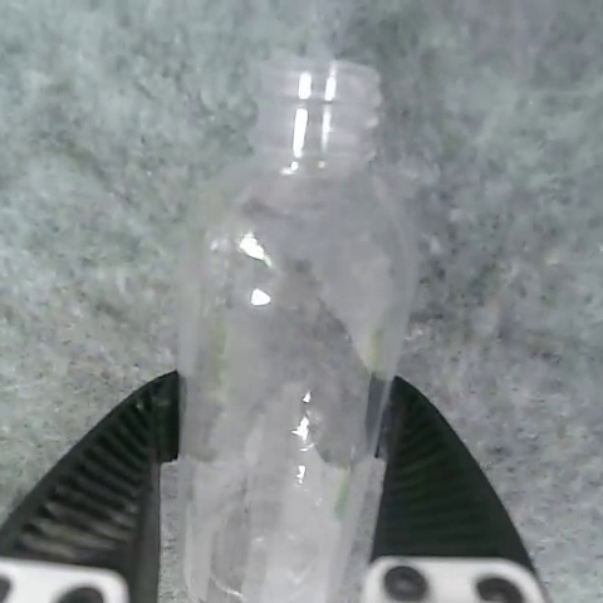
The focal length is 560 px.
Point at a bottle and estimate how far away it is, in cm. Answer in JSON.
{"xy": [298, 283], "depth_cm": 11.6}
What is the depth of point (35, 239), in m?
0.129
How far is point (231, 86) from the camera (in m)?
0.111
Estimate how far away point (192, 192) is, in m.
0.120
